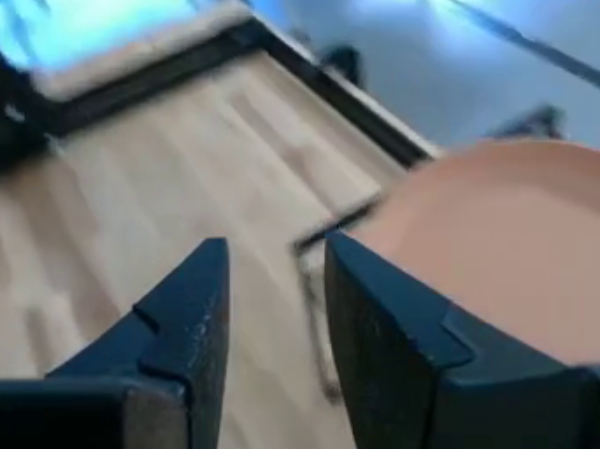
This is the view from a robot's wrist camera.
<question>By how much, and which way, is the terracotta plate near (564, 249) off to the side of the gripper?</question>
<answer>right by 171 mm</answer>
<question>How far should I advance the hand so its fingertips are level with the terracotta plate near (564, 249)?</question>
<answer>170 mm</answer>
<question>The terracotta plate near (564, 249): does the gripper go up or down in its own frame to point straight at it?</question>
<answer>down</answer>
